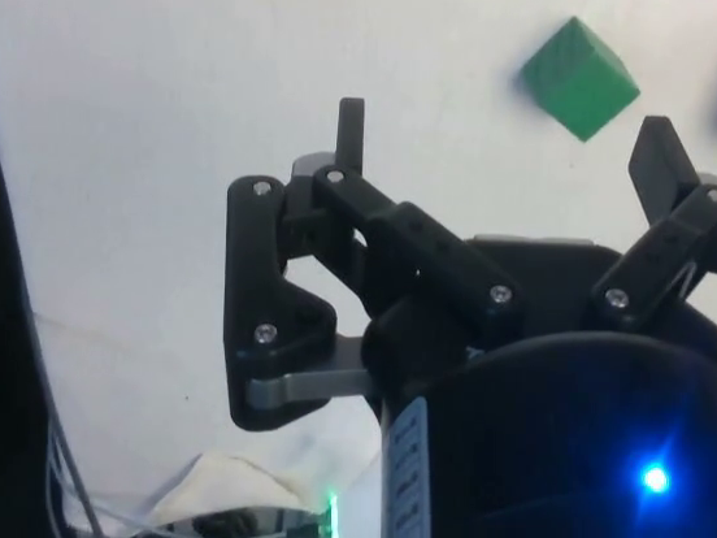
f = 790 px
The green cube measures 7.0 centimeters across.
